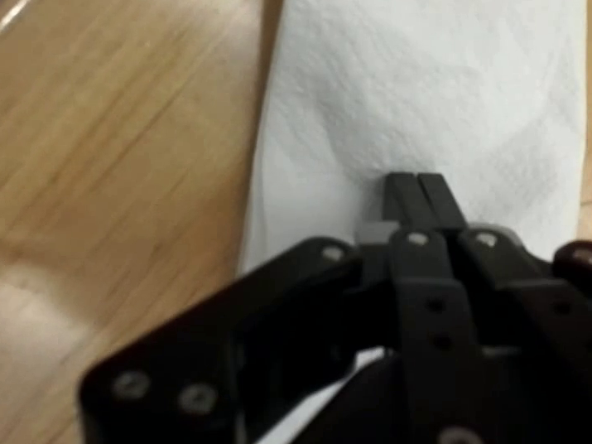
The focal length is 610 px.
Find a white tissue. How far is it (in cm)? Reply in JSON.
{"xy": [429, 68], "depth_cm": 16.4}
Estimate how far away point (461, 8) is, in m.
0.168
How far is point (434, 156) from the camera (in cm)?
16.6
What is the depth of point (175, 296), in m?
0.160
